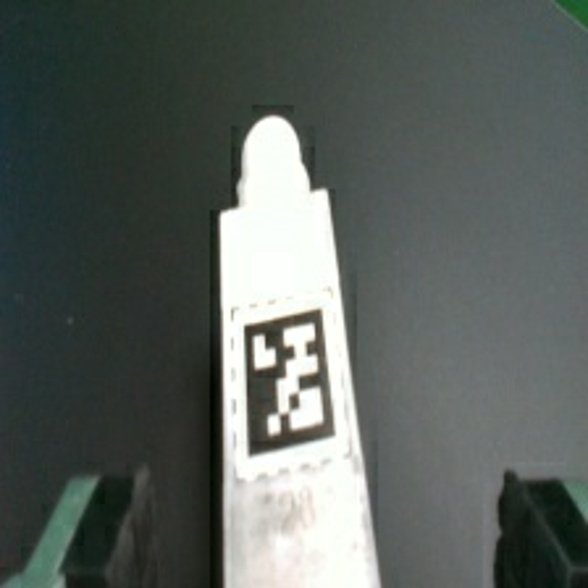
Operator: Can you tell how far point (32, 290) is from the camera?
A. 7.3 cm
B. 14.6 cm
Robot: B. 14.6 cm
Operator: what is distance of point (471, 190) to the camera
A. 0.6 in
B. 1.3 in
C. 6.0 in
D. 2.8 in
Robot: C. 6.0 in
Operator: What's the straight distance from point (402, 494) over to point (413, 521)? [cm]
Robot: 0.5 cm
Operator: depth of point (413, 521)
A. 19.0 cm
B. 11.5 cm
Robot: B. 11.5 cm
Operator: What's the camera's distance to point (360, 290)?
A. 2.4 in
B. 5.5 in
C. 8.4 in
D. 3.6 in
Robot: B. 5.5 in
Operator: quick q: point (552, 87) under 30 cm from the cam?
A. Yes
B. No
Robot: A. Yes
